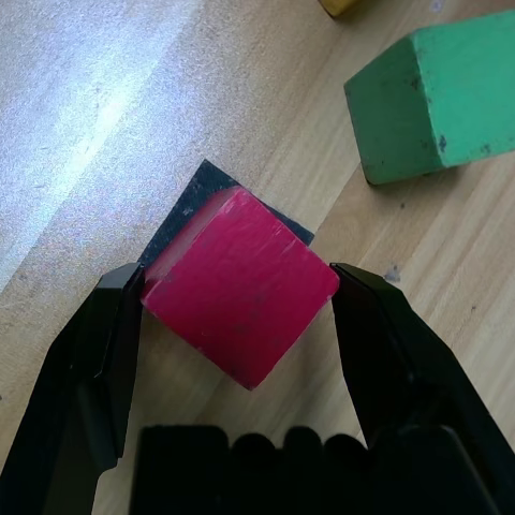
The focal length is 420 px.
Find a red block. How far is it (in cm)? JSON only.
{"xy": [235, 284], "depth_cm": 11.0}
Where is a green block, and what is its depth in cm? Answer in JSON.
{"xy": [455, 96], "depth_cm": 12.1}
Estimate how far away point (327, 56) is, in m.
0.151
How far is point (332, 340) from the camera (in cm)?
15.5
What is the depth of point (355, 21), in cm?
15.2
